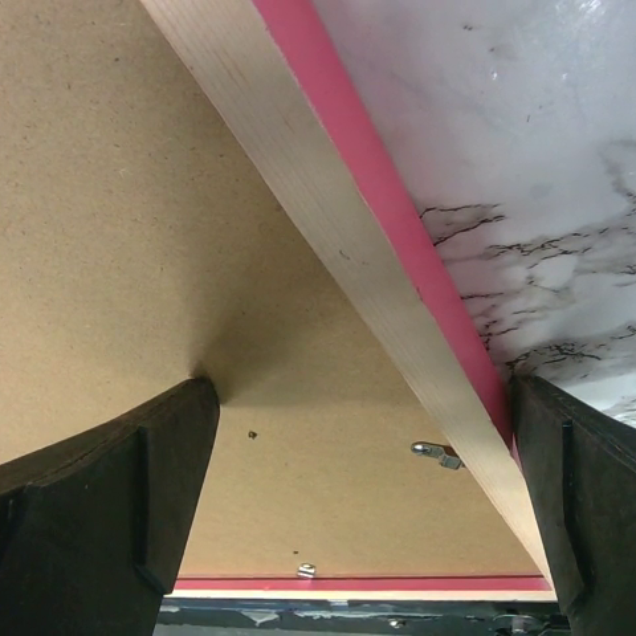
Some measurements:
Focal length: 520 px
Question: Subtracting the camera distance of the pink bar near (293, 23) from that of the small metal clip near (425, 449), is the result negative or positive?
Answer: positive

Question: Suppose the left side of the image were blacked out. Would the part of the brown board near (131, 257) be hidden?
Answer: yes

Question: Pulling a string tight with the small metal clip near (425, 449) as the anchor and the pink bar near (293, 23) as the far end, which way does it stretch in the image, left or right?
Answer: left

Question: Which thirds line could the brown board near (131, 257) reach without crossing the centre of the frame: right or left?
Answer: left

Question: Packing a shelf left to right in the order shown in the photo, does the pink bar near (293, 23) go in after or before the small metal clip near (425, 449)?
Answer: before

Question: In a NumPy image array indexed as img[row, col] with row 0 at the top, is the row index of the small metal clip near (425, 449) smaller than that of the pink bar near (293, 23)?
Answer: no

